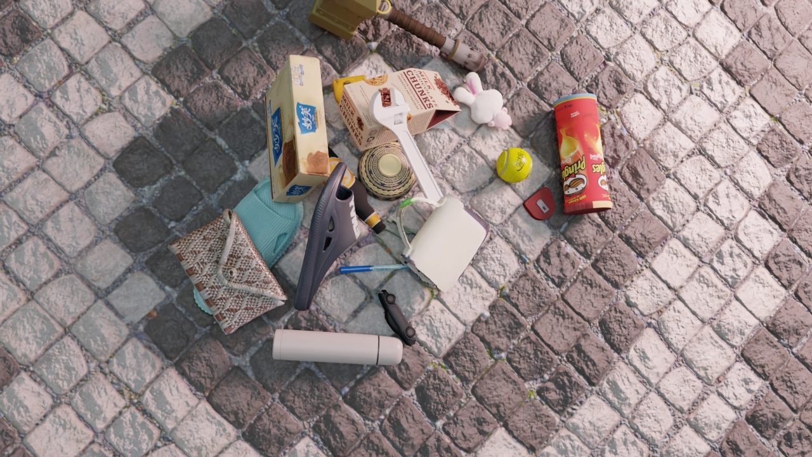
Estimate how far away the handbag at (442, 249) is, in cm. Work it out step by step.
Edge pixels: (398, 207), (471, 260)
Physical size across the line of sight ≈ 16.1 cm
Size in pixels = sqrt((471 - 398)^2 + (260 - 207)^2) = 90 px
Focal length ≈ 580 px
Distance from the camera = focal length * physical size / size in pixels = 580 * 16.1 / 90 = 103.8 cm
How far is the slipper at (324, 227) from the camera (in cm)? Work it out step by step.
Edge pixels: (339, 162), (306, 309)
Physical size across the line of sight ≈ 25.5 cm
Size in pixels = sqrt((339 - 306)^2 + (309 - 162)^2) = 151 px
Distance from the camera = focal length * physical size / size in pixels = 580 * 25.5 / 151 = 97.9 cm
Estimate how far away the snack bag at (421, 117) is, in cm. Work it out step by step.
Edge pixels: (343, 121), (447, 88)
Physical size across the line of sight ≈ 19.8 cm
Size in pixels = sqrt((447 - 343)^2 + (121 - 88)^2) = 109 px
Distance from the camera = focal length * physical size / size in pixels = 580 * 19.8 / 109 = 105.4 cm
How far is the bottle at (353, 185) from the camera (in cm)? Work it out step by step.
Edge pixels: (328, 147), (380, 232)
Physical size across the line of sight ≈ 18.0 cm
Size in pixels = sqrt((380 - 328)^2 + (232 - 147)^2) = 100 px
Distance from the camera = focal length * physical size / size in pixels = 580 * 18.0 / 100 = 104.4 cm
